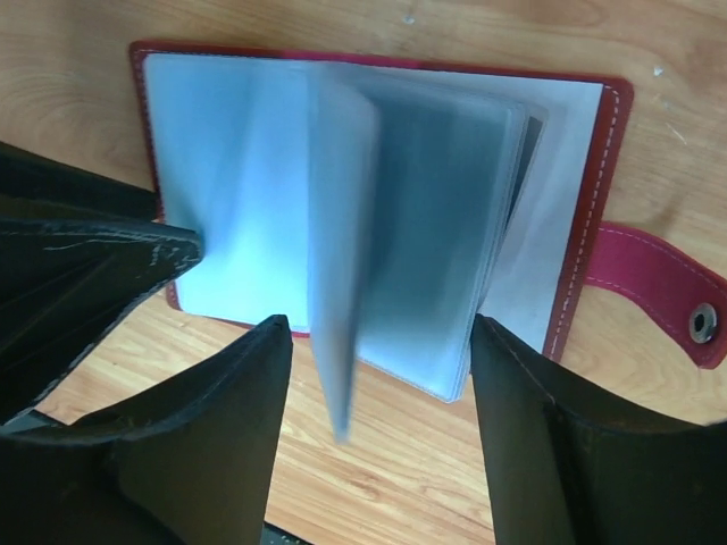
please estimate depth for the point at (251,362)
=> 10.6 cm
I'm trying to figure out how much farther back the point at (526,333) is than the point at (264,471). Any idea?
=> 4.6 cm
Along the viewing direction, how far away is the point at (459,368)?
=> 15.3 cm
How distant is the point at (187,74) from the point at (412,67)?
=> 7.2 cm
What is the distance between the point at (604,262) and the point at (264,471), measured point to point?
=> 11.4 cm
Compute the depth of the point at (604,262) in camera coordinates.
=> 14.7 cm
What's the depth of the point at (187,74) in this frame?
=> 15.5 cm
